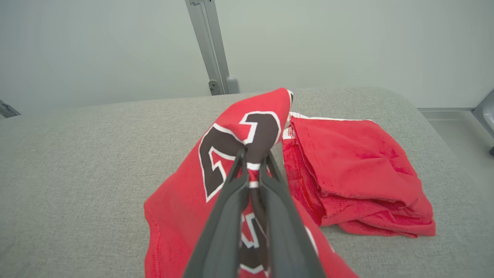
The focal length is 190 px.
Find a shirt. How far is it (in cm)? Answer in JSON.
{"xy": [358, 155], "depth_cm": 23.2}
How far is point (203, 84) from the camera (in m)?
0.696
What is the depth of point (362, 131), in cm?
26.6
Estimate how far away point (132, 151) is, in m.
0.312
